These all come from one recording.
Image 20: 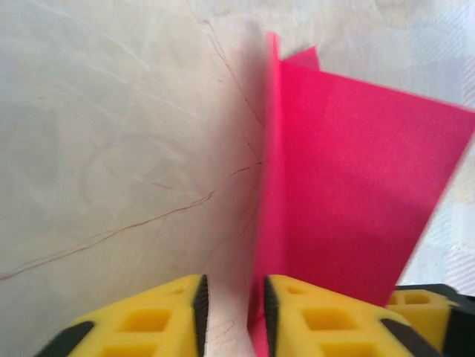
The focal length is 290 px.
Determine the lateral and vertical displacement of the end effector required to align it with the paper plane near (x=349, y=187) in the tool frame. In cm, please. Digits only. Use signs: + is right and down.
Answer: [+4.5, -1.9]
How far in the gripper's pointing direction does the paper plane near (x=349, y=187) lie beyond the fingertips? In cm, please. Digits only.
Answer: 3.4
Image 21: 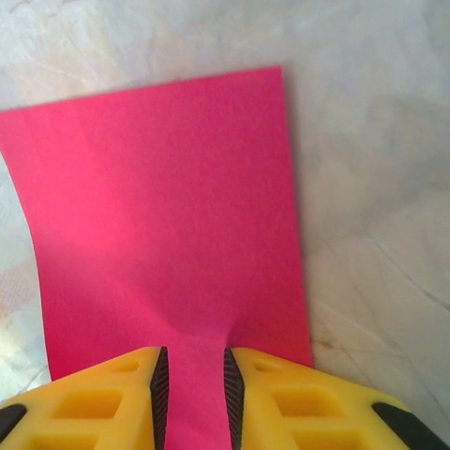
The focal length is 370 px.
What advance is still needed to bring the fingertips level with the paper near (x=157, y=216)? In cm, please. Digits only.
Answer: 0.9
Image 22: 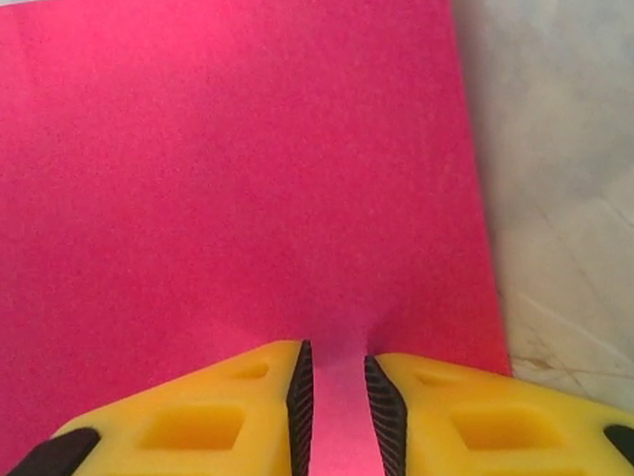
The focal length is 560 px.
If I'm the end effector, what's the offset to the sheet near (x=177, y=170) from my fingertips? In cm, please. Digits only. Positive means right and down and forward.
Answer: [-2.6, -3.3, +0.7]
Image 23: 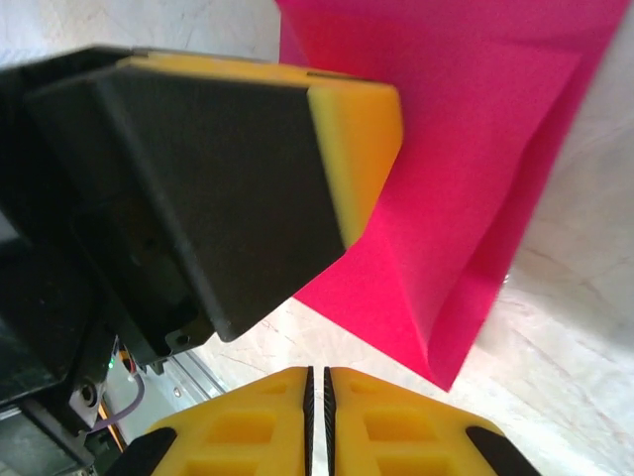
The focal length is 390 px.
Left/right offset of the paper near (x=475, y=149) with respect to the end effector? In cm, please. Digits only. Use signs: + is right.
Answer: +4.0
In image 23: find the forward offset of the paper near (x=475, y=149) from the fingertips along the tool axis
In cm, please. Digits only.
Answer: 3.0
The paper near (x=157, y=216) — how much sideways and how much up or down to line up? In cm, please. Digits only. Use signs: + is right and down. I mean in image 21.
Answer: [-0.9, -3.7]
